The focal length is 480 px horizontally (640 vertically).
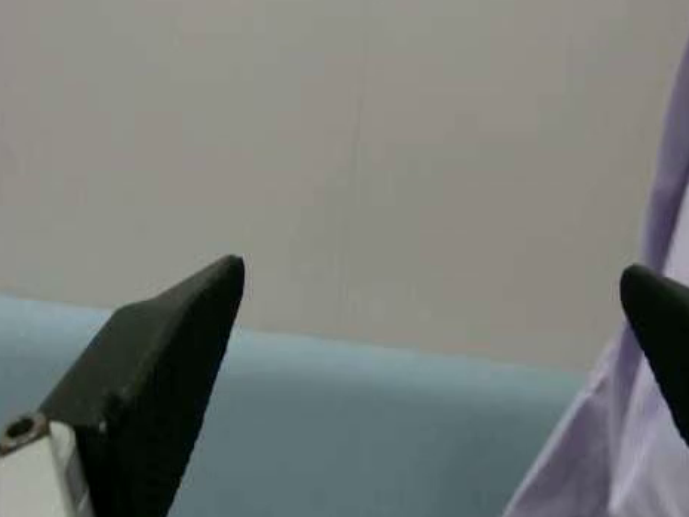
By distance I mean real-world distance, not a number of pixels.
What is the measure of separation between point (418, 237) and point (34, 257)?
497mm

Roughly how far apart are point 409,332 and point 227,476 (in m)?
0.291

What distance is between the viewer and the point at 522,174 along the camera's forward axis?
2.396 feet

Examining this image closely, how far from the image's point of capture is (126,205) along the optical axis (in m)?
0.643

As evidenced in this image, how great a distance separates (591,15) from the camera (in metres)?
0.731

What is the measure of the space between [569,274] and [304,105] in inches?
18.06

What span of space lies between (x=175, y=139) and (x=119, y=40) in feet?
0.361

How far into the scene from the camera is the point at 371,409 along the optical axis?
0.609 metres

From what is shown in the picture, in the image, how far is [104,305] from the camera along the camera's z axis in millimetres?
639

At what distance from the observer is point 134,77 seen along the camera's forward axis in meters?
0.640

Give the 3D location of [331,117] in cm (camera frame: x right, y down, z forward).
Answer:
(-1.7, -14.8, 68.6)

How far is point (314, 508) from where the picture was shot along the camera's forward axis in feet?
1.973

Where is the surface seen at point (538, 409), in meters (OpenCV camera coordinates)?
(0.276, 0.161, 0.653)

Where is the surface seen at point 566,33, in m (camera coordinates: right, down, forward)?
(0.349, -0.265, 0.728)

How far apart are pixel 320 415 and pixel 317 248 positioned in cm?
17.9

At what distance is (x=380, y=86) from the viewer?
27.46 inches

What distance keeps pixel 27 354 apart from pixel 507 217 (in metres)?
0.638

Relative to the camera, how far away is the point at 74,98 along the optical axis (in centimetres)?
63.1
